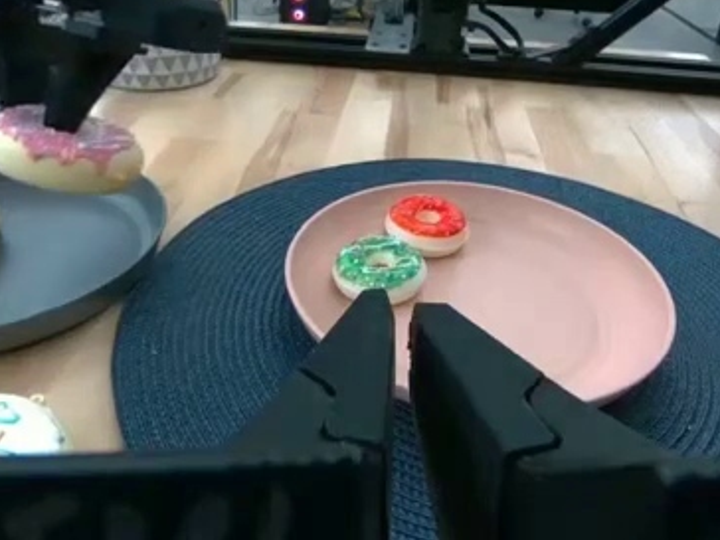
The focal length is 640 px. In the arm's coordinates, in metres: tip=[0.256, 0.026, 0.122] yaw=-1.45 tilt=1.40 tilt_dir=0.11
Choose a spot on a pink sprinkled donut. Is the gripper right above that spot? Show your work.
Pink sprinkled donut: at (62, 147)
Where the gripper would land: below the image
Offset right in the image ≈ -0.164 m
Offset up in the image ≈ 0.233 m
Image right, in the arm's axes = (cos(yaw), sin(yaw)) = (cos(-1.45), sin(-1.45)) = (0.121, -0.993)
Image up, in the arm's axes = (-sin(yaw), cos(yaw)) = (0.993, 0.121)
Move = offset right * image right + offset up * image up = -0.164 * (0.121, -0.993) + 0.233 * (0.993, 0.121) = (0.212, 0.191) m
Target = tip + move = (0.256, 0.026) + (0.212, 0.191) = (0.468, 0.217) m
Distance to move = sqrt(0.212^2 + 0.191^2) = 0.285 m
Lined up (within 0.02 m)? 0.285 >= 0.02, so no
